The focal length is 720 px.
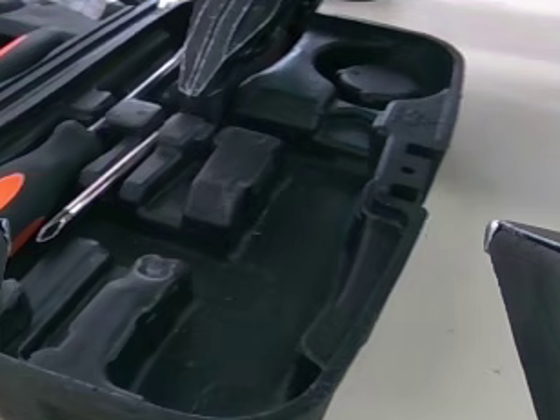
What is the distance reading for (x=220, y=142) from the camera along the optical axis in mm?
251

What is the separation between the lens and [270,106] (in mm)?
279

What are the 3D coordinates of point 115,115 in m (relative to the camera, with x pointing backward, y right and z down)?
(-0.257, -0.060, -0.035)

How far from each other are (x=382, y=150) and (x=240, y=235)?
0.214 feet

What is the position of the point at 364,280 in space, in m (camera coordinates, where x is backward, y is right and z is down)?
(-0.192, 0.021, 0.019)

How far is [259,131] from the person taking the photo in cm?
27.9

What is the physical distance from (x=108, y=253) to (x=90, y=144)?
0.175ft

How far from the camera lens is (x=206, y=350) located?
18.5 cm

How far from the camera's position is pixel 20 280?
192mm

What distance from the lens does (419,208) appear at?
0.217 metres

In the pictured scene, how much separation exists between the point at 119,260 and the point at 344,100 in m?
0.132

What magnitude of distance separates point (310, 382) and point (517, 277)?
0.257ft

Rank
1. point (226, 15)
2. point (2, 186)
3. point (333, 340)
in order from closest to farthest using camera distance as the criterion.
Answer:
point (333, 340)
point (2, 186)
point (226, 15)

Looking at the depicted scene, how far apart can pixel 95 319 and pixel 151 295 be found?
1.7 cm

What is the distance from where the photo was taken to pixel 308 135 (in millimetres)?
274

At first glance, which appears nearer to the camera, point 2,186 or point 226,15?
point 2,186

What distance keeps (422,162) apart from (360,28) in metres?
0.117

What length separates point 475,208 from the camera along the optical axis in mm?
274

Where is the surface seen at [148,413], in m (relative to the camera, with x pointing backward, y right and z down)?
(-0.148, -0.028, 0.043)

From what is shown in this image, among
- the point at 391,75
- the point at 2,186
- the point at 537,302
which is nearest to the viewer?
the point at 537,302

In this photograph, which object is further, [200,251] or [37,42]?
[37,42]

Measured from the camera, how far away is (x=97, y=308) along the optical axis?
0.572ft

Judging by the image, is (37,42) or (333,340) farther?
(37,42)
